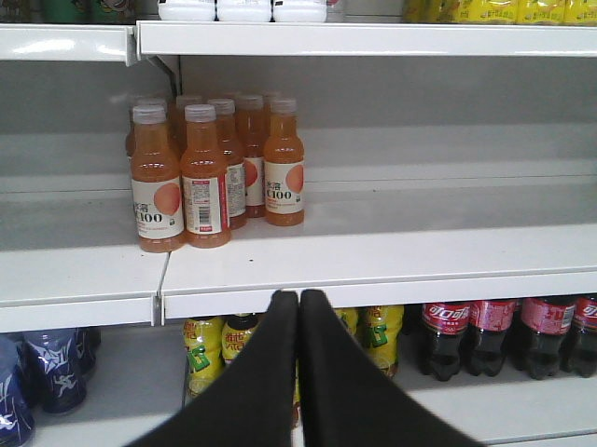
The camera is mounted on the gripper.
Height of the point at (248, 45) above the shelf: 281 mm.
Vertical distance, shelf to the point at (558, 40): 289 mm.
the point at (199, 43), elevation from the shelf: 283 mm.
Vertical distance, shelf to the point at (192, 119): 181 mm.
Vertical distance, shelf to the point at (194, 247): 0 mm.
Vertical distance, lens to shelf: 307 mm.
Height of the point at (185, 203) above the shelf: 66 mm.
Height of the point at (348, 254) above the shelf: 0 mm.
